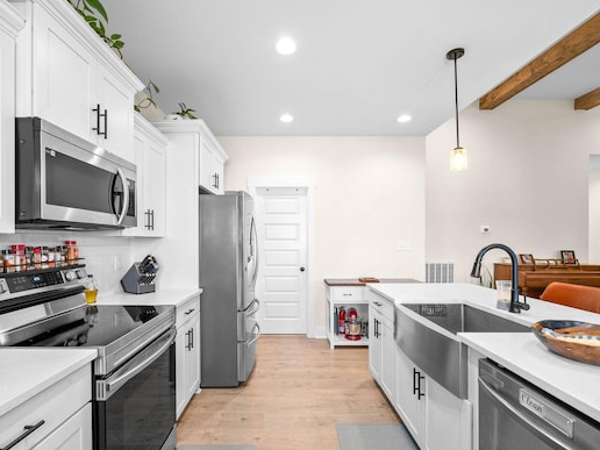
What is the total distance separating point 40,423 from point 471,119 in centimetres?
598

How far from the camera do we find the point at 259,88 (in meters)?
3.15

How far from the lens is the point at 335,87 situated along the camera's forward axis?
3.15m

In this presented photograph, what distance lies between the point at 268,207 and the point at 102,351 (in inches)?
140

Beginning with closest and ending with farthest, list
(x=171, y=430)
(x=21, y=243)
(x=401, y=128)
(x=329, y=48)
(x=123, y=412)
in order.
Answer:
(x=123, y=412)
(x=21, y=243)
(x=171, y=430)
(x=329, y=48)
(x=401, y=128)

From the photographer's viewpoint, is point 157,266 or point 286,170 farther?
point 286,170

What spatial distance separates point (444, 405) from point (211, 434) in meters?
1.55

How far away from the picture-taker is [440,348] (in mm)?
1623

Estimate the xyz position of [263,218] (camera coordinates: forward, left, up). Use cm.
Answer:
(469, 52, 9)

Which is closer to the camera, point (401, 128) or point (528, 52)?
point (528, 52)

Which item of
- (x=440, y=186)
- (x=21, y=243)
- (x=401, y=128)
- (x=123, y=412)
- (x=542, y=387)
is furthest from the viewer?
(x=440, y=186)

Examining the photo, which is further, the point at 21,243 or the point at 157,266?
the point at 157,266

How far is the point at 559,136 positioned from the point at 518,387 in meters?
5.70

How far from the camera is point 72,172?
149 centimetres

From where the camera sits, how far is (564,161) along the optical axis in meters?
5.40

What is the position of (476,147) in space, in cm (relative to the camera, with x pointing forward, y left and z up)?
(534, -269, 119)

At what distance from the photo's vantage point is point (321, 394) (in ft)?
9.39

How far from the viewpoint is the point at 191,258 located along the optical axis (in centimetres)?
293

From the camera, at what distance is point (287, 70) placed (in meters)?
2.80

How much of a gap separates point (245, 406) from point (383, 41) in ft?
9.57

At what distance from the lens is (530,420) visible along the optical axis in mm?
1065

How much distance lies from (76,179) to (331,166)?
3518mm

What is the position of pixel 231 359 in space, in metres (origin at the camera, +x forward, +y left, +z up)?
(2.95, 0.61, -1.20)
